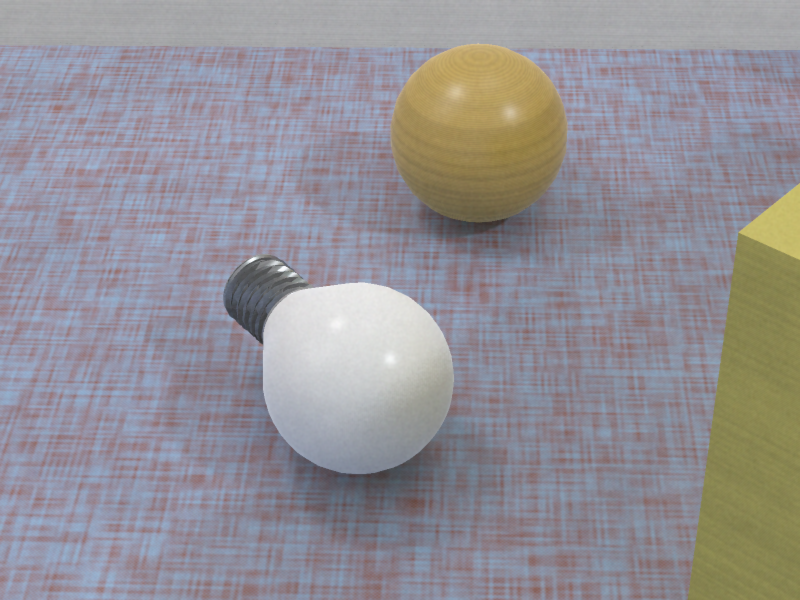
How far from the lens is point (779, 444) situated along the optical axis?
339 mm

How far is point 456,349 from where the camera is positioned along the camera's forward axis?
1.828 ft

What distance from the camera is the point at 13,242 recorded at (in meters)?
0.612

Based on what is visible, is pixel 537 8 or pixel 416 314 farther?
pixel 537 8

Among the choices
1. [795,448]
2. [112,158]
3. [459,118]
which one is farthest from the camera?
[112,158]

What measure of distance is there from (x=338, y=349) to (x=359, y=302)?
18 mm

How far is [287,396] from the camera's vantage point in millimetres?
480

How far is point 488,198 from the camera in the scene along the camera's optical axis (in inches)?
22.99

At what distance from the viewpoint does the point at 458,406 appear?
0.534 metres

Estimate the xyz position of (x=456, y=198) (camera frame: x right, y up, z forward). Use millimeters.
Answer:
(21, 37, 586)

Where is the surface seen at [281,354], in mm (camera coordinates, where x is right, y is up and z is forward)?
(-36, -16, 483)

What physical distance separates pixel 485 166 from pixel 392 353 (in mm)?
124

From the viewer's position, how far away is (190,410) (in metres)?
0.535

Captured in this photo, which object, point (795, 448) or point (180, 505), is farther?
point (180, 505)

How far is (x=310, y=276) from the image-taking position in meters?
0.592

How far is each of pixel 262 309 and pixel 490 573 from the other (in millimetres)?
114

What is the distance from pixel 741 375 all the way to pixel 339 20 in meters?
0.741

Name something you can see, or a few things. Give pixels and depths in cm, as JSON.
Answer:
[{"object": "bulb", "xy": [344, 365], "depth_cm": 47.2}]
